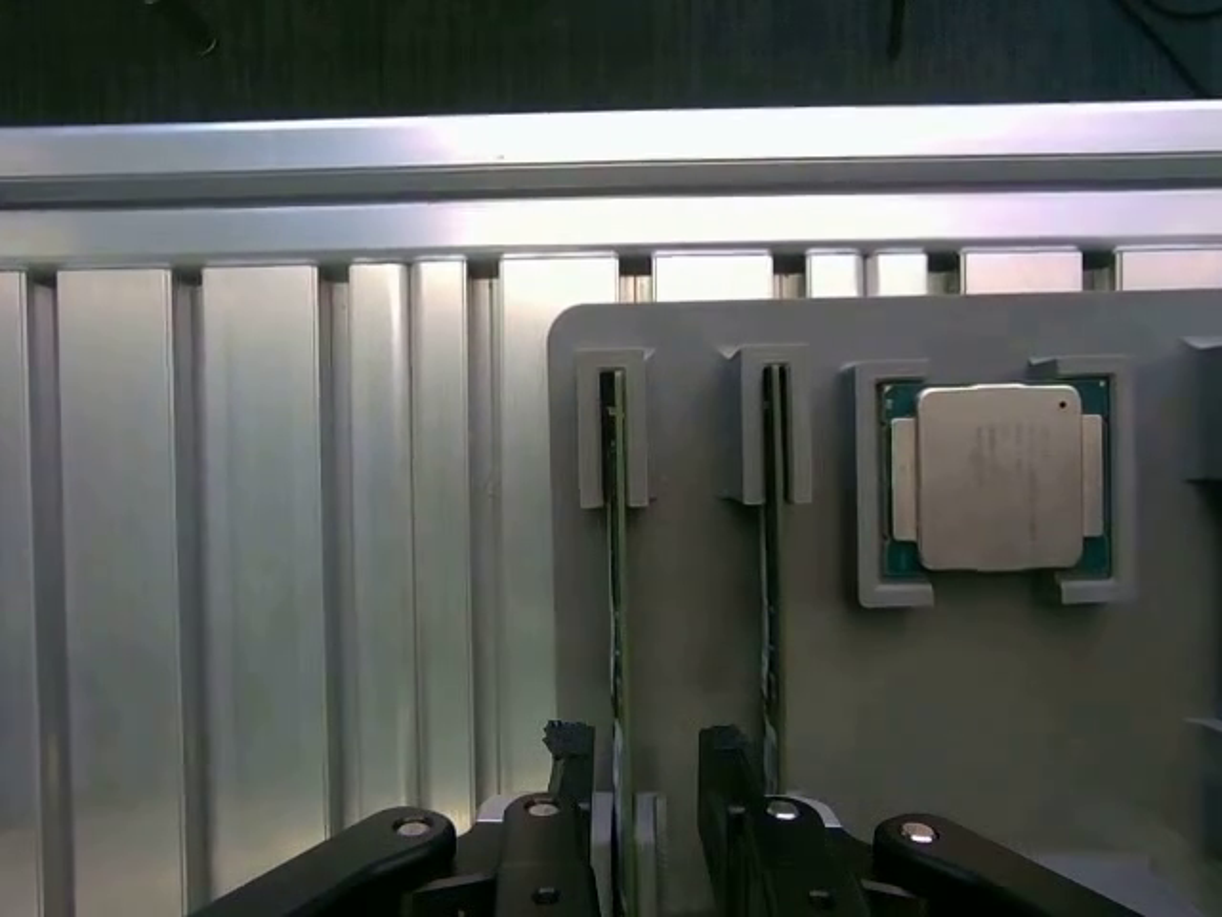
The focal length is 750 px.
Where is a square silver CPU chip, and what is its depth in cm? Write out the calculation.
Pixel: (999, 447)
Endpoints: (998, 384), (998, 570)
Size in the image = 570 − 384 = 186 px
Real size ≈ 4.3 cm
Distance = focal length × real size ÷ size in the image = 750 × 4.3 ÷ 186 = 17.3 cm
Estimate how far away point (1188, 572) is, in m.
0.185
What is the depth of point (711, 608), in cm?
18.8
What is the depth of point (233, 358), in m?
0.199
